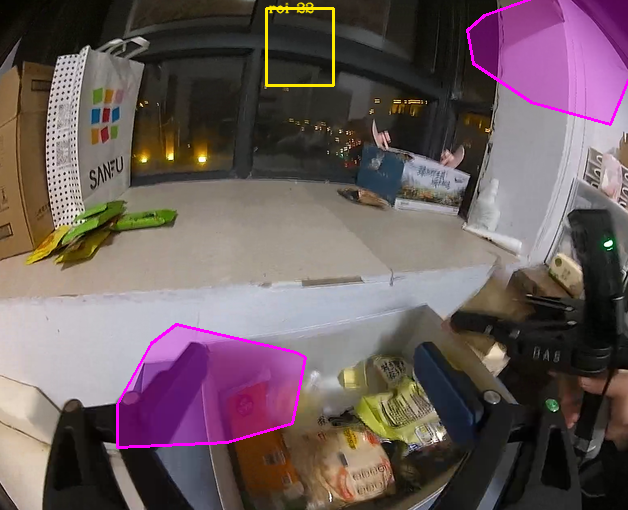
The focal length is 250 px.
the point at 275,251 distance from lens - 0.369 metres
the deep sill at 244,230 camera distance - 0.415 metres
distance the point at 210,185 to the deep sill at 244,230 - 0.316 metres
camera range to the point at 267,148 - 0.737 metres
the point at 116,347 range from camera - 0.256 metres
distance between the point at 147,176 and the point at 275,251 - 0.595 metres
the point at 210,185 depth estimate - 0.635 metres
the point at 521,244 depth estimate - 0.548 metres
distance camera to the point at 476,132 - 0.706 metres
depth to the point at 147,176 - 0.635 metres
